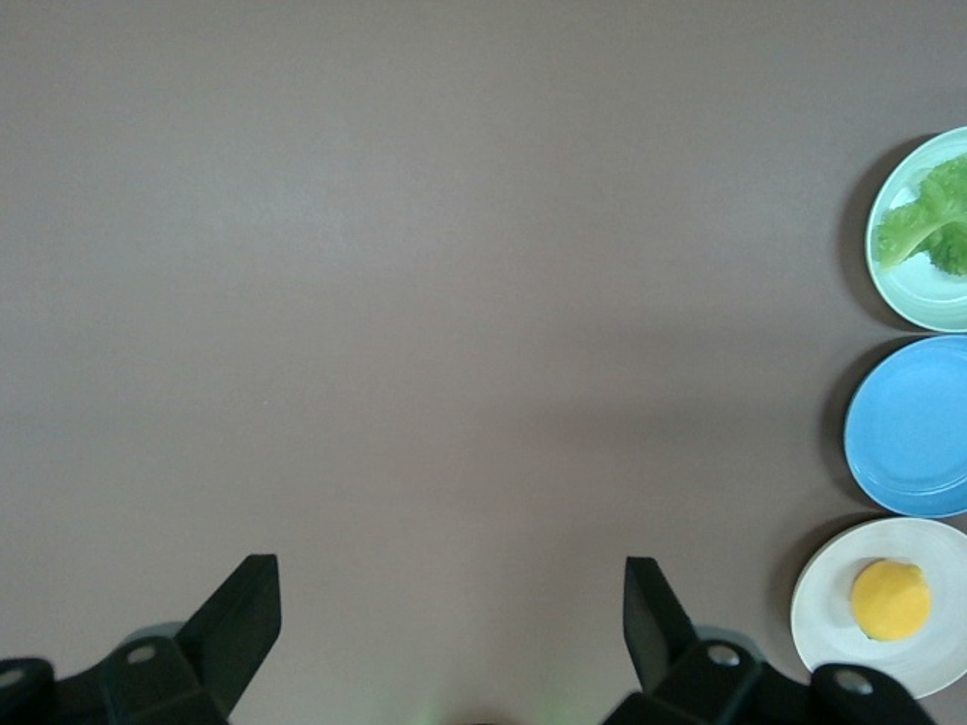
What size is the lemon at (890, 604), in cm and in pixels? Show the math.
Actual size: about 8.7 cm
Edges: (890, 559), (890, 641)
Size in pixels = 641 - 559 = 82 px
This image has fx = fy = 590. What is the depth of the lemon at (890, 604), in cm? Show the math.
Distance = focal length * actual size / size in pixels = 590 * 8.7 / 82 = 62.6 cm
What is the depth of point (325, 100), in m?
0.58
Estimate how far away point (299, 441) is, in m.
0.65
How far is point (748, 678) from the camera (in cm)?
9.8
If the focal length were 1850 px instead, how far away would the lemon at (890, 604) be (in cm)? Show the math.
Distance = focal length * actual size / size in pixels = 1850 * 8.7 / 82 = 196.3 cm
